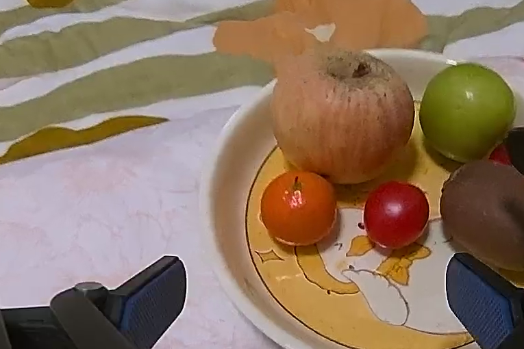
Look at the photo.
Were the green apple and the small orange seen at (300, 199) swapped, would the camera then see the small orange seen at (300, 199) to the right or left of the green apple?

Right

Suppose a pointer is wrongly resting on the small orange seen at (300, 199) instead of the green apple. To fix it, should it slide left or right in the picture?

Right

